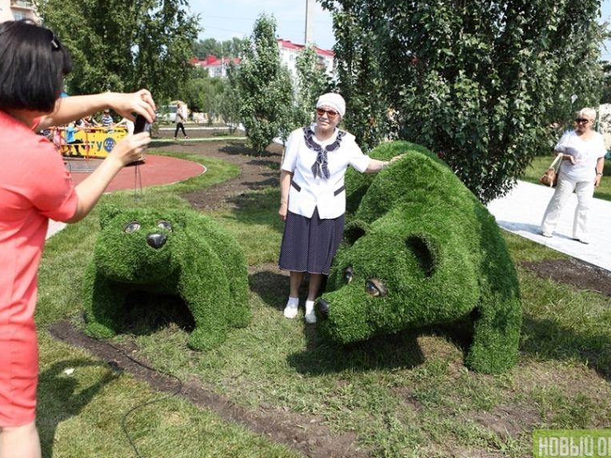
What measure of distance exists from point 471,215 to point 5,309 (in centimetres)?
342

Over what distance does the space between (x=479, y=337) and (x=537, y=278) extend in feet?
9.03

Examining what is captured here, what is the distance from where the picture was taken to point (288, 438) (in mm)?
3257

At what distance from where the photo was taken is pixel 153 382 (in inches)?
148

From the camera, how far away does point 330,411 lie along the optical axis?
11.5 ft

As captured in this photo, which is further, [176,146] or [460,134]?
[176,146]

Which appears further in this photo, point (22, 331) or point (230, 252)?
point (230, 252)

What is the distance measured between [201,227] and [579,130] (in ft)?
20.5

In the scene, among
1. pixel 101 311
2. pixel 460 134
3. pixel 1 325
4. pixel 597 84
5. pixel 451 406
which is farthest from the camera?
pixel 597 84

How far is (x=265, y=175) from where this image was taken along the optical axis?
14919mm

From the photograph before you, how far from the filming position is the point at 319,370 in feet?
13.1

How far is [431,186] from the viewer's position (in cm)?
426

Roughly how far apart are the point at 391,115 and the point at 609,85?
17886 millimetres

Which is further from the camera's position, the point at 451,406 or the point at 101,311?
the point at 101,311

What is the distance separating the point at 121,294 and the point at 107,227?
856 millimetres

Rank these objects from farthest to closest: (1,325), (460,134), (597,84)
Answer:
(597,84) > (460,134) > (1,325)

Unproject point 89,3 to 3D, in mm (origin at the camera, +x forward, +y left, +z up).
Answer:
(20298, 8812, 9182)

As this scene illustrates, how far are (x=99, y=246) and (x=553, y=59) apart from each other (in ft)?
16.5

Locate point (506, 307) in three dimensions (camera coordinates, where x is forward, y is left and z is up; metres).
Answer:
(3.90, -1.51, -0.59)

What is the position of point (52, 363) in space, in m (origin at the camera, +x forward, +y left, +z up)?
(3.91, 2.01, -1.07)

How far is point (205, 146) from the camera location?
23.4m

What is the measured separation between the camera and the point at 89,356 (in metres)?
4.06

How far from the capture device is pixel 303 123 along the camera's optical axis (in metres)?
12.6
